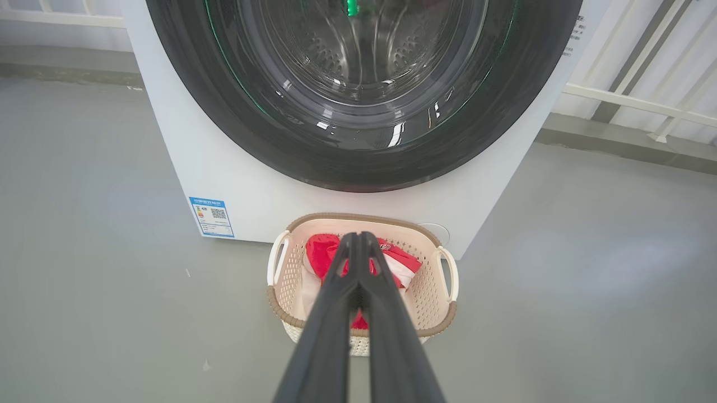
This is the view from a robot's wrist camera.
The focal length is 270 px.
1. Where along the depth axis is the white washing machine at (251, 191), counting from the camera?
52.1 centimeters
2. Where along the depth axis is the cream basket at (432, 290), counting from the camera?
51.1 centimeters
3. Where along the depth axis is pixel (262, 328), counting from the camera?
51.6 centimeters
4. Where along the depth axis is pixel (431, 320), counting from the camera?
47.1 centimeters
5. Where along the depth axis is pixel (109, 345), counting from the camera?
45.7 centimeters
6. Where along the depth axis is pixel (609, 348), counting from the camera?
57.8 centimeters
